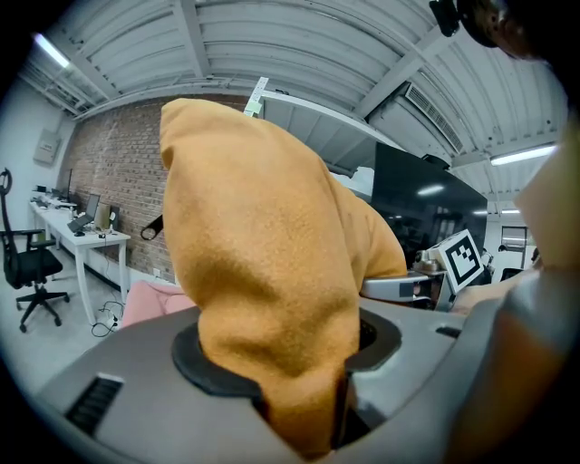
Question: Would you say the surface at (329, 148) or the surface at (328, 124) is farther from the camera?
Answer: the surface at (329, 148)

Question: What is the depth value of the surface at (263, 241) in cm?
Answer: 6.1 cm

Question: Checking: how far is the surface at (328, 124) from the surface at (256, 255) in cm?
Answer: 105.0 cm

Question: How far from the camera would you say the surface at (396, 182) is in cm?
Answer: 61.3 cm

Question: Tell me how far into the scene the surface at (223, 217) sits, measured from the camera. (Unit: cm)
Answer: 6.0 cm

